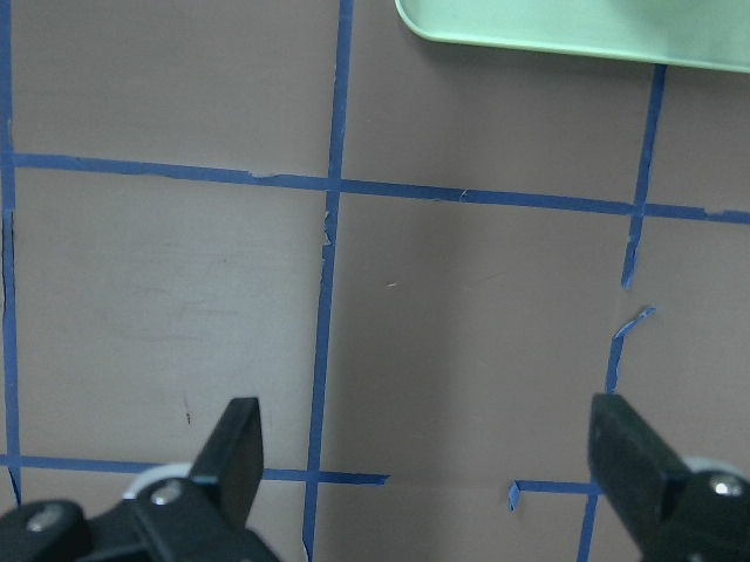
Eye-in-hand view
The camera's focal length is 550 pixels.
### the green tray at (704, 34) less than 590 mm from the end effector fingertips
Return a boolean.
True

